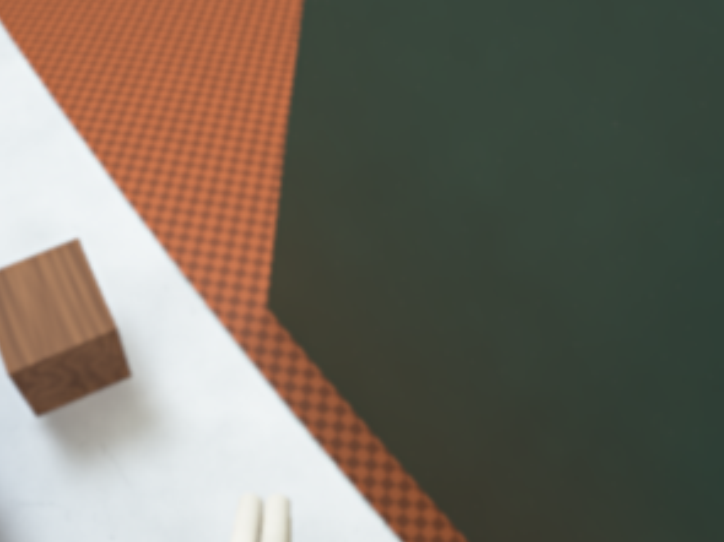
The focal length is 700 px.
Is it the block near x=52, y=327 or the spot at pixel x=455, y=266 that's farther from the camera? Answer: the spot at pixel x=455, y=266
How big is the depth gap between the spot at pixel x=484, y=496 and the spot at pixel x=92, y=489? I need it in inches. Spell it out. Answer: twenty-six inches
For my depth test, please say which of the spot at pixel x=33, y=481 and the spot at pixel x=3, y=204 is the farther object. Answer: the spot at pixel x=3, y=204
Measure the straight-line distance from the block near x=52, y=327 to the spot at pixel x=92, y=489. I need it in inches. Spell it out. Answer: two inches
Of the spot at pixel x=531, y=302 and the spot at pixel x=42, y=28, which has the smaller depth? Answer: the spot at pixel x=531, y=302
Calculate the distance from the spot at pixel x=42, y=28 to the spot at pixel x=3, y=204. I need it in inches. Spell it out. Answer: fifty-five inches
